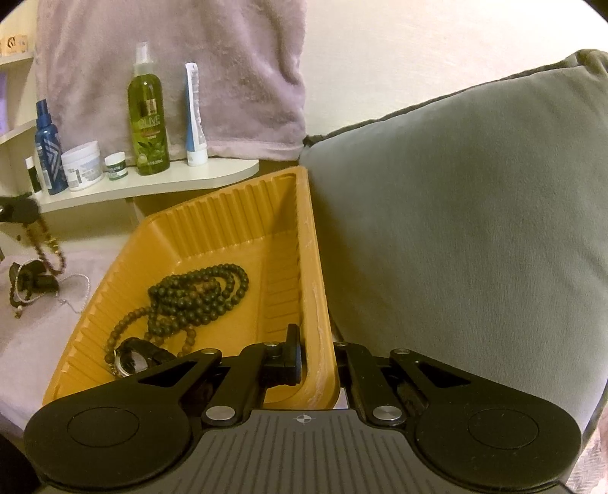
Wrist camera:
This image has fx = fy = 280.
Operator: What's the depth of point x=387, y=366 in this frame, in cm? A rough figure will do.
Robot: about 8 centimetres
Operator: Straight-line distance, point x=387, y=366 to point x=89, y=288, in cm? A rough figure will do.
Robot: about 35 centimetres
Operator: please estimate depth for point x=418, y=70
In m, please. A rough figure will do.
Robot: about 0.35 metres
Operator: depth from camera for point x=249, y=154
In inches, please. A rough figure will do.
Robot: about 14 inches
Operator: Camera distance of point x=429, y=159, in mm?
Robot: about 166 millimetres
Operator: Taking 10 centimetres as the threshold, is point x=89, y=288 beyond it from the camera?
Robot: yes
